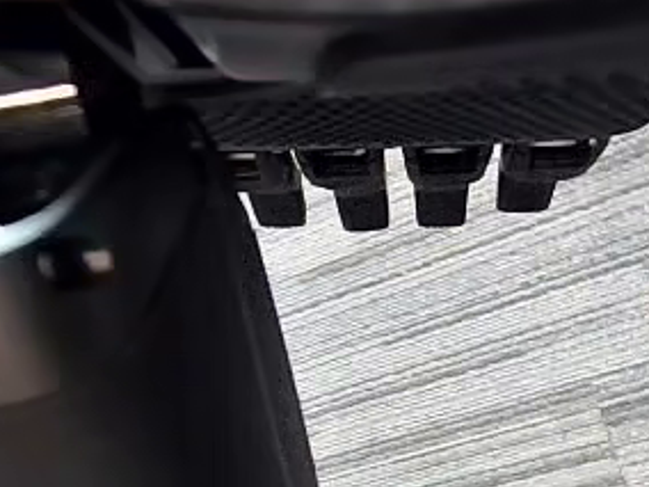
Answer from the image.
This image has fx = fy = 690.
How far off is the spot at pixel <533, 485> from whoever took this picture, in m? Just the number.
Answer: 0.556
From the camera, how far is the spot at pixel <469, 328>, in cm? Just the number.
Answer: 60.0
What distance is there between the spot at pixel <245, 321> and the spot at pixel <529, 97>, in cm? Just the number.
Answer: 3.6
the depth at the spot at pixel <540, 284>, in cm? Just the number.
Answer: 58.2
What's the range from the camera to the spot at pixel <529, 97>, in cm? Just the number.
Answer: 7.0
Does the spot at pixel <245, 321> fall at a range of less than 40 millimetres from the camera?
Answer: nope
